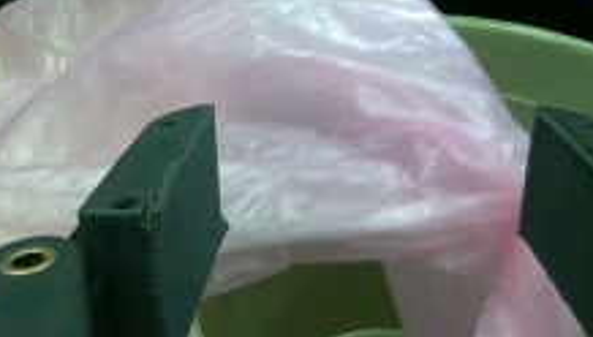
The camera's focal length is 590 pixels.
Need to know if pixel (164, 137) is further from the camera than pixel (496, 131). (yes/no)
No.

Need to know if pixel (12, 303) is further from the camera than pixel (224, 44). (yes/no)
No.

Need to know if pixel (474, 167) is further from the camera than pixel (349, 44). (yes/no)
No.

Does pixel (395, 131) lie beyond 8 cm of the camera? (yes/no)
Yes.

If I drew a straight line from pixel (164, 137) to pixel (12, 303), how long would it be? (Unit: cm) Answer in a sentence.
The distance from pixel (164, 137) to pixel (12, 303) is 3.7 cm.

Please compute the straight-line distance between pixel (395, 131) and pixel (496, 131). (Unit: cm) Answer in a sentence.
Taking depth into account, pixel (395, 131) and pixel (496, 131) are 2.5 cm apart.

